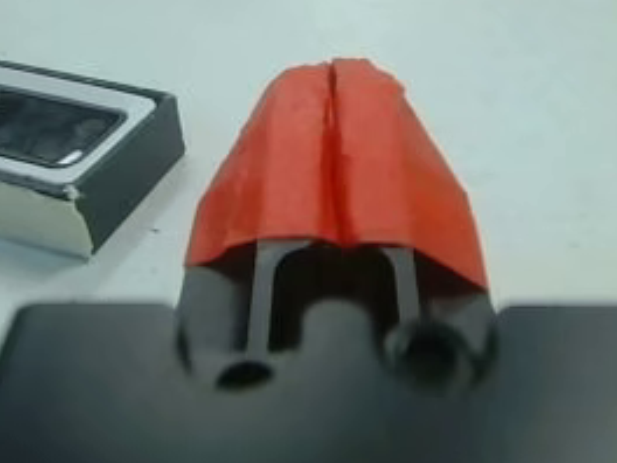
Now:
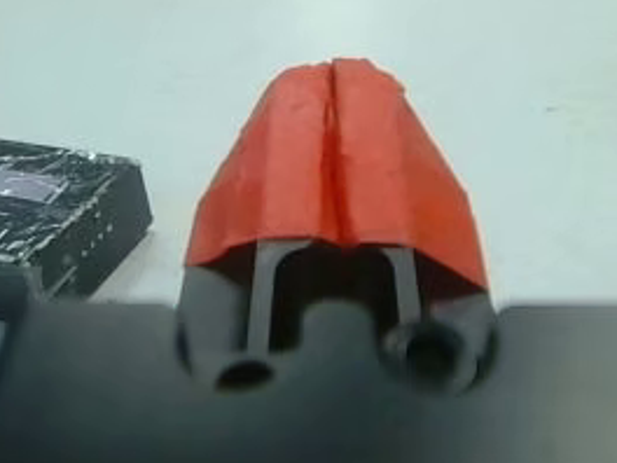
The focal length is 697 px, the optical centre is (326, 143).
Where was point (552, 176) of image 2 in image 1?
out of view
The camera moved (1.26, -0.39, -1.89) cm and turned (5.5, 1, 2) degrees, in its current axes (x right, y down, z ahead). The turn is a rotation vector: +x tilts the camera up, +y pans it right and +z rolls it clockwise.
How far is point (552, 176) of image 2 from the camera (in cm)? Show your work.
In image 1: out of view, so can't triangulate
Depth ≈ 24.8 cm
